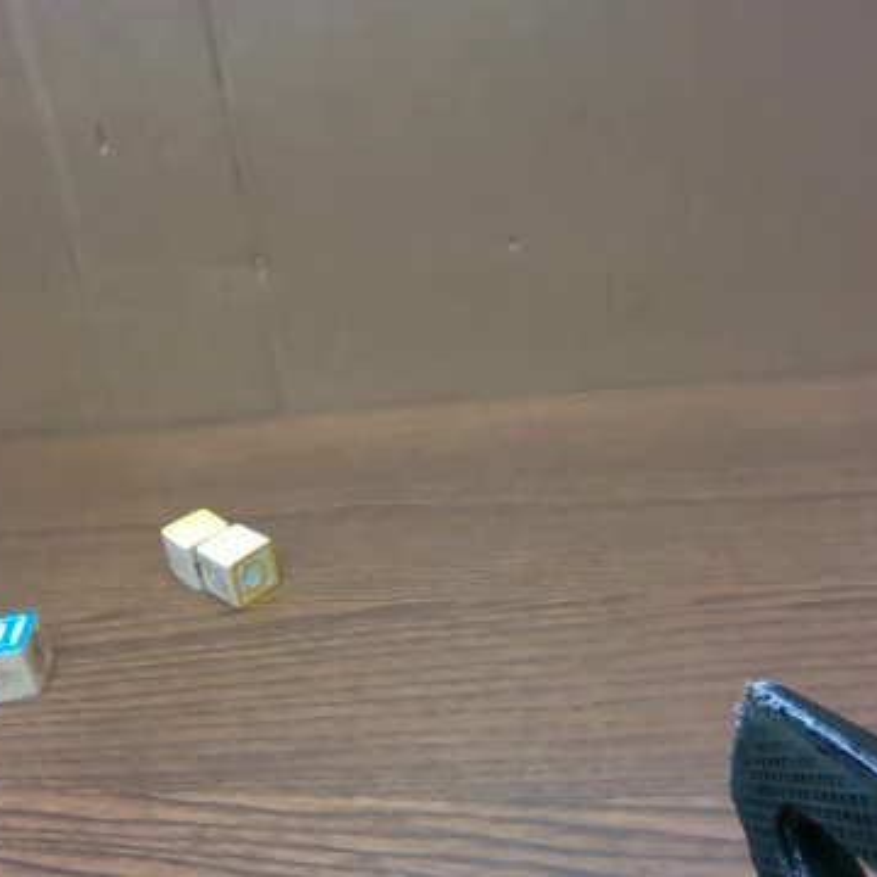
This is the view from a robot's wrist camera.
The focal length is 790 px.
The physical width of the pale wooden block seen at (237, 556) comes out to 4.4 cm.
Along the camera's viewing axis, the pale wooden block seen at (237, 556) is 42.4 cm out.
